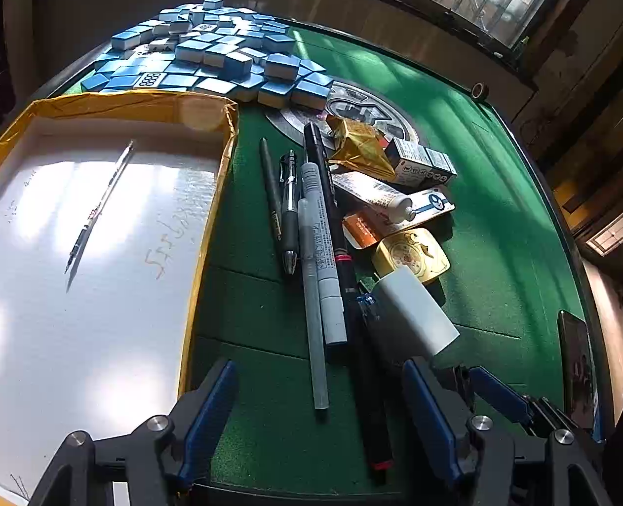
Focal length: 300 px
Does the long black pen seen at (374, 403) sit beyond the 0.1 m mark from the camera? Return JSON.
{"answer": true}
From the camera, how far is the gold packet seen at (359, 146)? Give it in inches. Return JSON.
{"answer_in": 10.7}
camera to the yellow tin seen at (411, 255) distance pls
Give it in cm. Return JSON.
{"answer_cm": 22.9}
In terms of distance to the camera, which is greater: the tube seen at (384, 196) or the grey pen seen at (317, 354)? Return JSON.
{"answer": "tube"}
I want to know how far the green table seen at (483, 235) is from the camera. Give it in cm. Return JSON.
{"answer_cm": 30.8}
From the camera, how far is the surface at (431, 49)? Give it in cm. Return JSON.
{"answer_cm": 109.3}
